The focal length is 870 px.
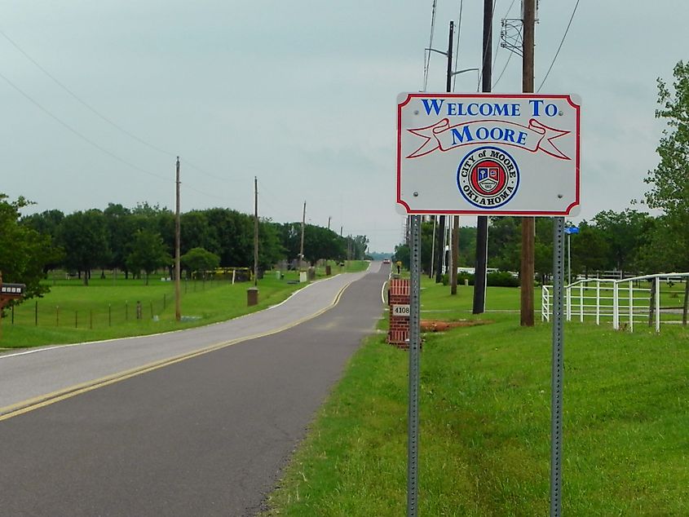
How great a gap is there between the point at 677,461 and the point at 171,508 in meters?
4.08

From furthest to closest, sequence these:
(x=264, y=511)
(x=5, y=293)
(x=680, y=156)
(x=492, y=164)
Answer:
1. (x=680, y=156)
2. (x=5, y=293)
3. (x=264, y=511)
4. (x=492, y=164)

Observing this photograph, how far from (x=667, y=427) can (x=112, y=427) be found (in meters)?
5.85

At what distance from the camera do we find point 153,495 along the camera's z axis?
690cm

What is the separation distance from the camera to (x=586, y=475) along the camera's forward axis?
736 cm

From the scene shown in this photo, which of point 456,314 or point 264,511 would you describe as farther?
point 456,314

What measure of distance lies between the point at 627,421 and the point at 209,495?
4.59 metres

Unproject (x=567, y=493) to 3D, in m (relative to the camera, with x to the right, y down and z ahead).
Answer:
(1.76, 1.86, 6.89)

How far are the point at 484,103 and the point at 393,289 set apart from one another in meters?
18.4

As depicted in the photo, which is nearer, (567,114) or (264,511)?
(567,114)

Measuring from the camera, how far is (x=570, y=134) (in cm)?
520

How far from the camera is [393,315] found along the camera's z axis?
2430 centimetres

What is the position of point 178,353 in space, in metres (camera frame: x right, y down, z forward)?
(-3.69, 2.12, 19.44)

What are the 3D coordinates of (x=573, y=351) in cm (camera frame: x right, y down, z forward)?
(377, 154, 1436)

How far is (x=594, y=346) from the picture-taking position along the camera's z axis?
1445 cm

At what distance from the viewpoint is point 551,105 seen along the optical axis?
204 inches

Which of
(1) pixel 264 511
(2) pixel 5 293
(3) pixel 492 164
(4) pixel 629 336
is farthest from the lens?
(2) pixel 5 293

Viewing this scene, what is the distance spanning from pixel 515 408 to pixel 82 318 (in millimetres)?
45382

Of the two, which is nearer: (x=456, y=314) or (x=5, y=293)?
(x=5, y=293)

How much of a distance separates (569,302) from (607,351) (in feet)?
24.0

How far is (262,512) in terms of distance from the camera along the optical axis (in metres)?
6.51

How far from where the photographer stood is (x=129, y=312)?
190ft

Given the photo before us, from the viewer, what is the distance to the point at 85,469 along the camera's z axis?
304 inches
